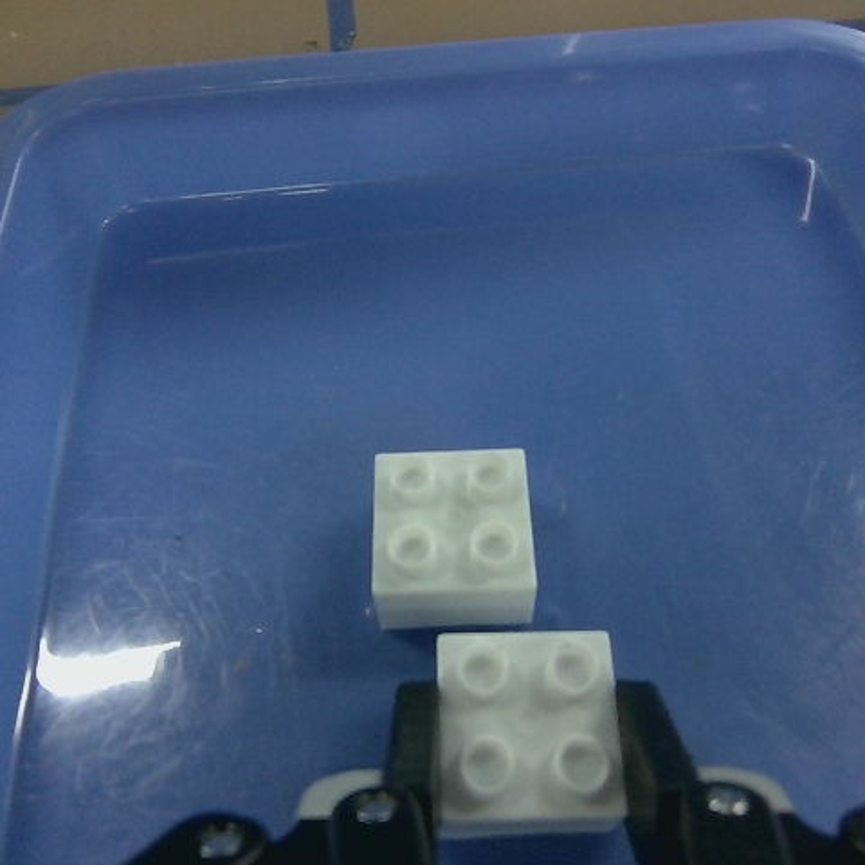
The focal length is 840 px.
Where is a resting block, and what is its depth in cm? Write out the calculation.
Pixel: (453, 534)
Opposite edges: (373, 542), (531, 535)
Apparent size = sqrt((531 - 373)^2 + (542 - 535)^2) = 158 px
Physical size ≈ 3.2 cm
Distance = focal length * physical size / apparent size = 840 * 3.2 / 158 = 17.0 cm
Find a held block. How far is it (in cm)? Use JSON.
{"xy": [532, 736], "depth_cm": 14.3}
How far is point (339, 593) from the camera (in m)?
0.184
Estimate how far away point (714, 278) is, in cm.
23.5
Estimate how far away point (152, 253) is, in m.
0.243
